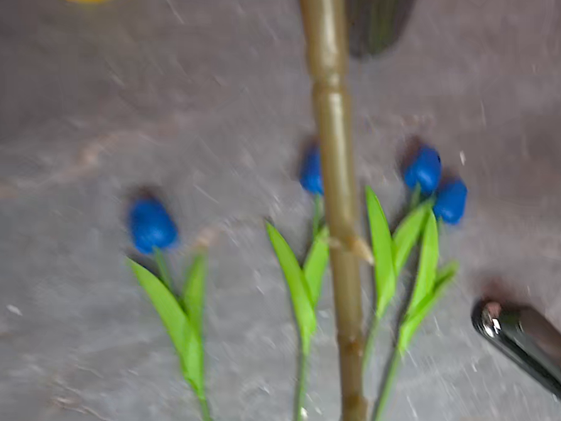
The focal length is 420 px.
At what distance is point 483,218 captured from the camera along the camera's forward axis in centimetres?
41.5

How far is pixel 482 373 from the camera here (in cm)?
37.7

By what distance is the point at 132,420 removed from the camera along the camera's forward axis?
0.35 m

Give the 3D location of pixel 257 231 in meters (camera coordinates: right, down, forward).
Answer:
(-0.018, 0.018, 0.388)

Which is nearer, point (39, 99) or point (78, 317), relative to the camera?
point (78, 317)

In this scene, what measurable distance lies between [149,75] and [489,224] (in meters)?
0.35

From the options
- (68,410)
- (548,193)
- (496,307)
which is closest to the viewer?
(68,410)

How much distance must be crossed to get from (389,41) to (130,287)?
326 mm

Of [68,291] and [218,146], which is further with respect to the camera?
[218,146]

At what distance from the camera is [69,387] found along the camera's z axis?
1.141 feet

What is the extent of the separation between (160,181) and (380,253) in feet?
0.66

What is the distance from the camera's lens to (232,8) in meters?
0.44

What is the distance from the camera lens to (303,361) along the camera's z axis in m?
0.36

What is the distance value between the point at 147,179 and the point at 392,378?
0.27m

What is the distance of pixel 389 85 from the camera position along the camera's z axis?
1.436 ft

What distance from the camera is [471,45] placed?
1.514 feet

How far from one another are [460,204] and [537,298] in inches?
5.26

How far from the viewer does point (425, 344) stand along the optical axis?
0.38 meters

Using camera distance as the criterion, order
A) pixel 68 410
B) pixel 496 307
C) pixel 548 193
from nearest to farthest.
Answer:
pixel 68 410 → pixel 496 307 → pixel 548 193

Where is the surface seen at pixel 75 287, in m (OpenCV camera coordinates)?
(-0.157, 0.058, 0.365)

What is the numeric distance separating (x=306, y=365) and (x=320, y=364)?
0.01 metres

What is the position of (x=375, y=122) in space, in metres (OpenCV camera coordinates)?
(0.100, -0.083, 0.426)

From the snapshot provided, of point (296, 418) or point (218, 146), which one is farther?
point (218, 146)
